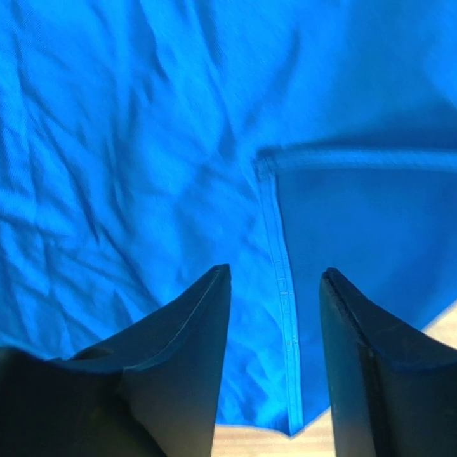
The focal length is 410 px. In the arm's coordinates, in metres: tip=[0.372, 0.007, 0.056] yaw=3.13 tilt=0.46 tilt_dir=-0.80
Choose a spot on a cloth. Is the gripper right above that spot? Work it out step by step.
Cloth: pixel (125, 143)
Where the gripper would land: (306, 215)
Offset right in the image ≈ -0.092 m
Offset up in the image ≈ 0.024 m
Image right, in the arm's axes = (cos(yaw), sin(yaw)) = (cos(3.13), sin(3.13)) = (-1.000, 0.012)
Image up, in the arm's axes = (-sin(yaw), cos(yaw)) = (-0.012, -1.000)
Move = offset right × image right + offset up × image up = -0.092 × (-1.000, 0.012) + 0.024 × (-0.012, -1.000) = (0.092, -0.025) m
Target = tip + move = (0.372, 0.007) + (0.092, -0.025) = (0.464, -0.018) m
Distance to move = √(0.092² + (-0.025)²) = 0.095 m
Lined up (within 0.02 m)? 0.095 ≥ 0.02, so no
